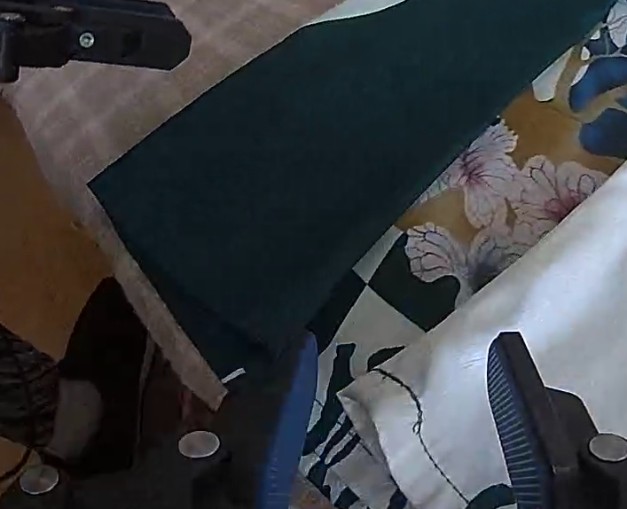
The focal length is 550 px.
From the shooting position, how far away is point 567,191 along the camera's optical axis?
0.18 m

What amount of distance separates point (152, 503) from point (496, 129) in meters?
0.18

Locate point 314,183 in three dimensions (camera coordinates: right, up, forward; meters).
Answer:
(0.000, 0.026, 0.198)

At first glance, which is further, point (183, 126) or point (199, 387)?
point (183, 126)

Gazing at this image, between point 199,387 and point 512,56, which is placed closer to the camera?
point 199,387

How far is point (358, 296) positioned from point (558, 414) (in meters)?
0.09

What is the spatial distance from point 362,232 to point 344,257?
11 mm

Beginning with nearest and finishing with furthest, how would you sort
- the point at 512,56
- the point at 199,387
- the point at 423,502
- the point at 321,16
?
the point at 423,502, the point at 199,387, the point at 512,56, the point at 321,16

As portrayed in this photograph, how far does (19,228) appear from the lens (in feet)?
2.86

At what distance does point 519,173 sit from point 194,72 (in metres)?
0.17

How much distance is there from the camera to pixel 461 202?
0.19 metres

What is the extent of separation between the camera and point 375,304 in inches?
6.83

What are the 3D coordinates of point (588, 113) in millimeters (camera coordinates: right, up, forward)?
(109, 56, 192)

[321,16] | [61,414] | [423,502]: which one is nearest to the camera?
[423,502]

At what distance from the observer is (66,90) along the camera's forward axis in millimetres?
289

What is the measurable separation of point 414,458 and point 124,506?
0.09m

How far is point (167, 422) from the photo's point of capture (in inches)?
22.40

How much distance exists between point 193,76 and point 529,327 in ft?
0.69

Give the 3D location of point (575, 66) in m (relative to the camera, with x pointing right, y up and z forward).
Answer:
(0.112, 0.081, 0.204)

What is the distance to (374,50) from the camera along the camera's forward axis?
0.751ft

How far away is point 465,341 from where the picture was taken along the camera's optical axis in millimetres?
142

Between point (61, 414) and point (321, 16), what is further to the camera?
point (61, 414)

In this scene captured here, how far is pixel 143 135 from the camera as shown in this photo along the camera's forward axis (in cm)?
25.5
